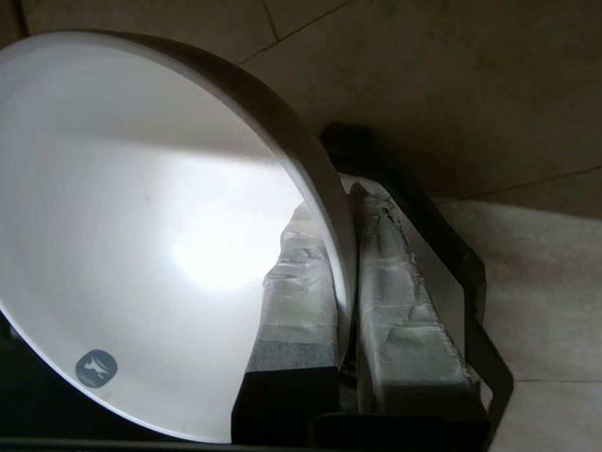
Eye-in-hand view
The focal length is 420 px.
Relative to the camera, point 189,230 sits at a depth of 131 millimeters.
The camera sees point 172,225 at a depth of 130 millimeters.
The camera sees point 417,235 at a depth of 438 millimeters.
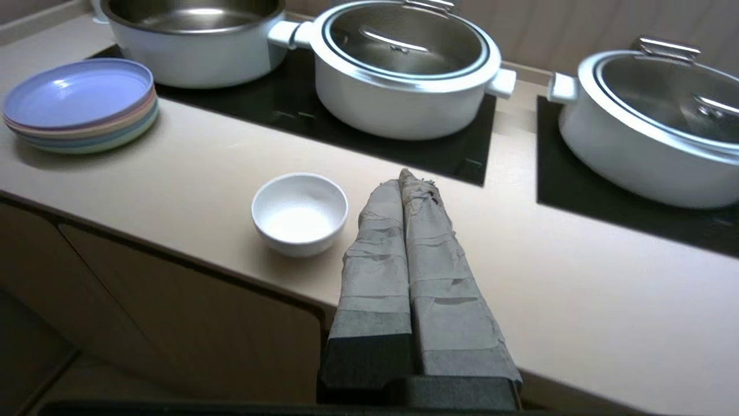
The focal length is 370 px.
Relative to the camera, point 17,266 sits at a depth of 706 millimeters.
The camera sees point 209,245 at a depth of 465 millimeters.
The camera sees point 186,162 at a depth of 560 millimeters.
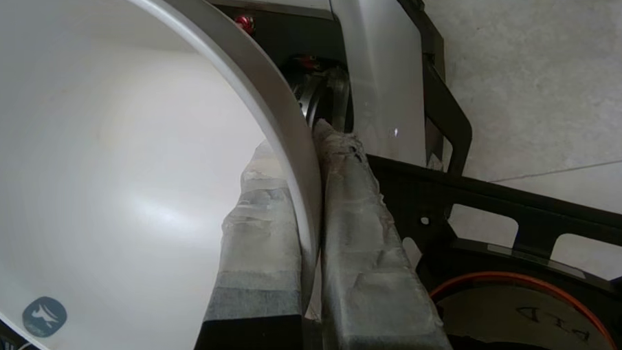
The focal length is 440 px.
Relative to the camera, point 60,264 sits at a depth of 134 millimeters.
The camera sees point 77,282 at a depth of 136 millimeters.
The camera sees point 579,130 at a depth of 707 millimeters.
